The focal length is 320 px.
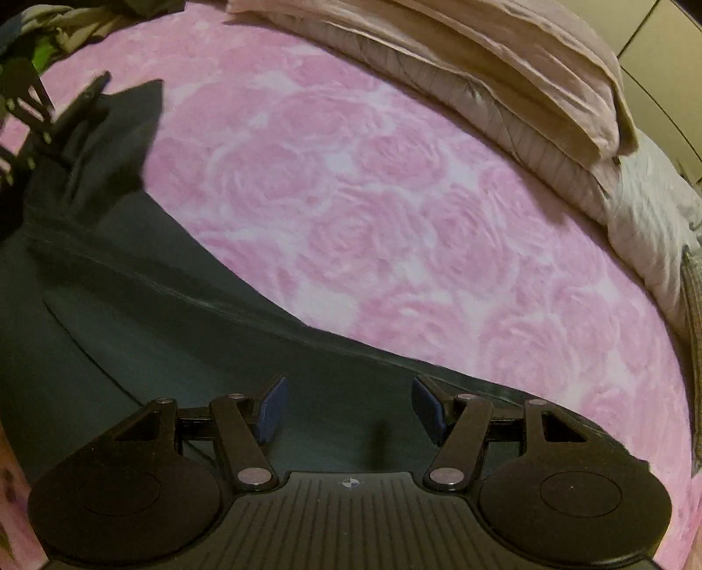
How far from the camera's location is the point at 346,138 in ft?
0.949

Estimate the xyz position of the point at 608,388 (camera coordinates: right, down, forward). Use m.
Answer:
(0.275, 0.084, 0.251)

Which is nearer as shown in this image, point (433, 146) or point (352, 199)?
point (352, 199)

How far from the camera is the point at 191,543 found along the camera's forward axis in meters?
0.038

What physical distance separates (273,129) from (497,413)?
294 millimetres

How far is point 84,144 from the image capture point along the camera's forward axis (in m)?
0.210

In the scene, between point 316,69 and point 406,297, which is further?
point 316,69

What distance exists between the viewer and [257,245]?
216mm

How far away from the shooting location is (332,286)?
0.713ft

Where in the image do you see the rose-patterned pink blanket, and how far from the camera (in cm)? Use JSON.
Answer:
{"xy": [395, 211], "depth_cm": 26.2}

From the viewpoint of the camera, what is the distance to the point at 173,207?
0.692ft

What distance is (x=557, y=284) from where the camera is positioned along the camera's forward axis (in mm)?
286

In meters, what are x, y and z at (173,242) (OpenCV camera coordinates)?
(-0.113, -0.043, 0.198)

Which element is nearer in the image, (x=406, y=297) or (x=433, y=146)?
(x=406, y=297)

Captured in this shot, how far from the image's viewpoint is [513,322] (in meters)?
0.248

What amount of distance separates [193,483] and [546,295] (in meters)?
0.318

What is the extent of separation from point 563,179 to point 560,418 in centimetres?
43.5

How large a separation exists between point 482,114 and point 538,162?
10.1cm
